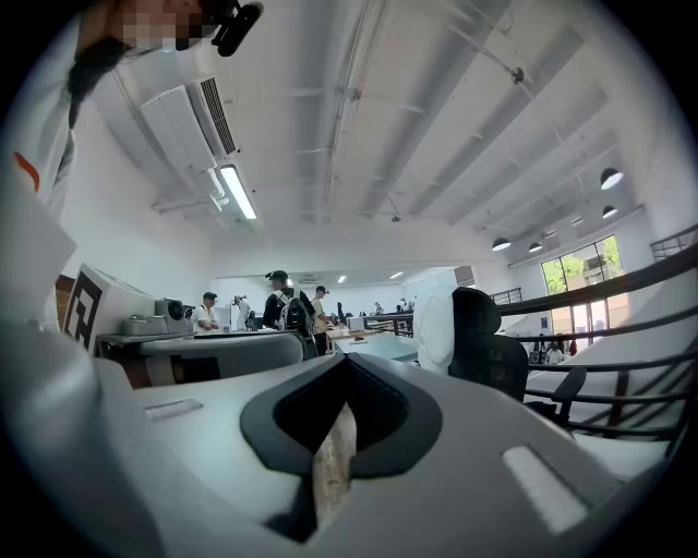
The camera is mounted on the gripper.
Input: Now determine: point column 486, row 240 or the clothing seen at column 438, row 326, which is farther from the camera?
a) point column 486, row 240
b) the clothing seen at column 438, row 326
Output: a) point column 486, row 240
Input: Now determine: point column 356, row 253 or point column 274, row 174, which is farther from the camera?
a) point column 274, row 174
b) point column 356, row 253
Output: b) point column 356, row 253
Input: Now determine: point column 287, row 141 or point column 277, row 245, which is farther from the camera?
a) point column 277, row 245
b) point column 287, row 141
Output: a) point column 277, row 245
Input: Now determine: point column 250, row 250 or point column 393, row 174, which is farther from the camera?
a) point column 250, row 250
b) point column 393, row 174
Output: a) point column 250, row 250
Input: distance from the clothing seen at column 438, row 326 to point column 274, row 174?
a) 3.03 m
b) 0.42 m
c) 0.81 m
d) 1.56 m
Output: a) 3.03 m
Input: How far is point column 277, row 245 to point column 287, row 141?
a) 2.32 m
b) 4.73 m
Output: a) 2.32 m
